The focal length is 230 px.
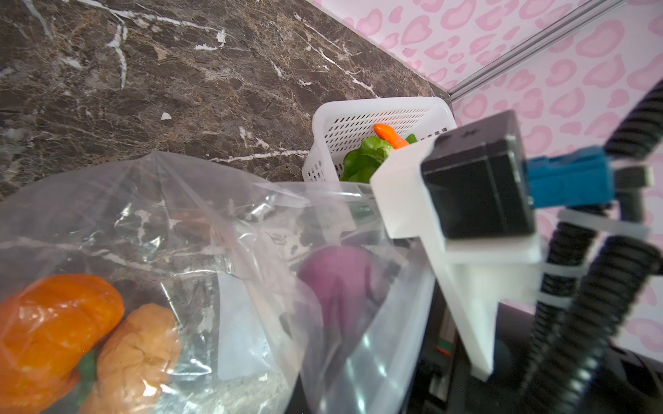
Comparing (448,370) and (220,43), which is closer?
(448,370)

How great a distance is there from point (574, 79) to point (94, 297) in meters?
0.932

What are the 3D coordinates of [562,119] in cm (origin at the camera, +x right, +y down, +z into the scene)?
(59.8, -20.3, 57.9)

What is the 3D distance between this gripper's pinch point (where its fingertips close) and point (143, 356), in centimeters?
15.6

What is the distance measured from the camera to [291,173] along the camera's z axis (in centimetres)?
33.9

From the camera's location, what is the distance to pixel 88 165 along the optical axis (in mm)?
216

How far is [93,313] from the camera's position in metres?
0.155

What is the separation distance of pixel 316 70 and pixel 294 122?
0.121 m

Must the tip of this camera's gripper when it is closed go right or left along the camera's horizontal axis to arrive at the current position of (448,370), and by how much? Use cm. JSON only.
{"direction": "right", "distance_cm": 5.0}

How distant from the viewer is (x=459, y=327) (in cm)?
8.2

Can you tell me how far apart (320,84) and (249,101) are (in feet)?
0.484

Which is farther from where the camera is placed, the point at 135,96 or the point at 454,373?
the point at 135,96

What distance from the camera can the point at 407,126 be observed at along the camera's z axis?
17.21 inches

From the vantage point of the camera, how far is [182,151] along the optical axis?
0.864 feet

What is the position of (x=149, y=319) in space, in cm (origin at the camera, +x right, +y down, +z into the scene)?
(-13.4, 8.2, 17.9)

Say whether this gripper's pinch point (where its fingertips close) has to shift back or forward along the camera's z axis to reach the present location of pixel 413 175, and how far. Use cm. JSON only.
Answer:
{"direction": "back", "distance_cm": 2.5}

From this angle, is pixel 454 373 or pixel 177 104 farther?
pixel 177 104

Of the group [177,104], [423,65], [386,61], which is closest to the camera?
[177,104]

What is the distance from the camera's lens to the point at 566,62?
0.574 meters

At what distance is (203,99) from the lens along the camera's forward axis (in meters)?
0.289

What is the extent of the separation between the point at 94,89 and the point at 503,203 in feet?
1.112

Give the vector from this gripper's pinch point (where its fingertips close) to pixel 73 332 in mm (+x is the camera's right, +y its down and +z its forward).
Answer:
(-154, 22, 50)

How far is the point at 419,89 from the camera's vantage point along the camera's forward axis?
62.8 centimetres

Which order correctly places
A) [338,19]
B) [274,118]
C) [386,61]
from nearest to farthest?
[274,118], [338,19], [386,61]

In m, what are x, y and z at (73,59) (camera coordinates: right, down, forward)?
(-0.242, -0.134, 0.225)

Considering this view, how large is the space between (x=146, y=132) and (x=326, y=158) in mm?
193
